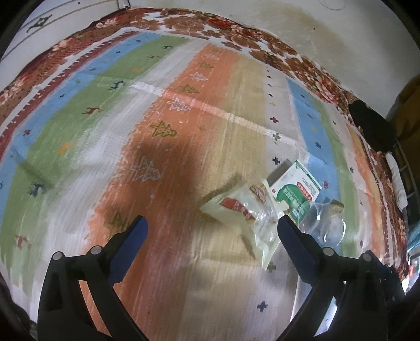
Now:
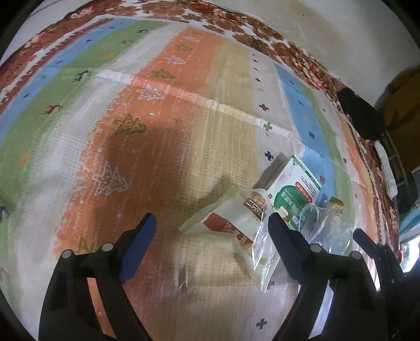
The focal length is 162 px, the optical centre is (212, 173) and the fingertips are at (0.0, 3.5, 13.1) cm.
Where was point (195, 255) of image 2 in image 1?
[210, 233]
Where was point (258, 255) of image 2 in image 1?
[259, 232]
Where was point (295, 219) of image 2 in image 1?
[294, 212]
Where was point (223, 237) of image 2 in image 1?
[234, 221]
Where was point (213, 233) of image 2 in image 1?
[226, 216]
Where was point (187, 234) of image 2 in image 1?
[205, 215]
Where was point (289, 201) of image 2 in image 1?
[290, 196]
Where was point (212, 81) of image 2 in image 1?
[230, 96]
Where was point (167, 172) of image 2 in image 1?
[192, 167]
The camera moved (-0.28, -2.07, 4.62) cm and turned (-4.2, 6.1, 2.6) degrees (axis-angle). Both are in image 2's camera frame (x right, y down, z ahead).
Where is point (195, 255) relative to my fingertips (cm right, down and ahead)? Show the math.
In image 1: (210, 233)
Lens distortion: too large to triangulate
Depth ≈ 14.0 cm
Right of the camera ≈ -1.6 cm
Down from the camera ≈ 7.9 cm
Offset = (right, down, depth) − fingertips = (-1.6, 7.9, 14.0) − (0.0, 3.5, 13.1) = (-1.6, 4.4, 0.9) cm
Between the fingers? no
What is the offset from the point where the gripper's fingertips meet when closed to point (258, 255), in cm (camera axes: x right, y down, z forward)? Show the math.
In image 1: (259, 232)
Lens distortion: too large to triangulate
Depth ≈ 11.9 cm
Right of the camera ≈ 3.9 cm
Down from the camera ≈ 6.9 cm
Offset = (right, down, depth) − fingertips = (3.9, 6.9, 11.9) − (0.0, 3.5, 13.1) = (3.9, 3.4, -1.2) cm
Between the fingers? no
